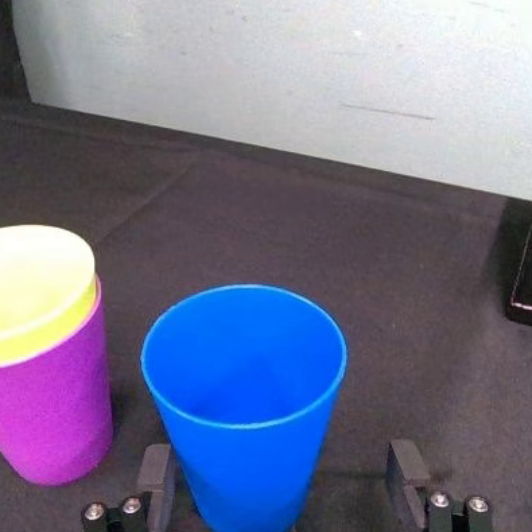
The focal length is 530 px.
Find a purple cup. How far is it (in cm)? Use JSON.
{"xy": [42, 406], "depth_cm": 18.2}
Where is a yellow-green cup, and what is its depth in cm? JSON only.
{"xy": [3, 294], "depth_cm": 20.9}
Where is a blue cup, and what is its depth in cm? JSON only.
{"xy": [243, 361], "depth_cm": 20.7}
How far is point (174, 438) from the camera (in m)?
0.166
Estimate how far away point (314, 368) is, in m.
0.188
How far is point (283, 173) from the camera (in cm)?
44.0
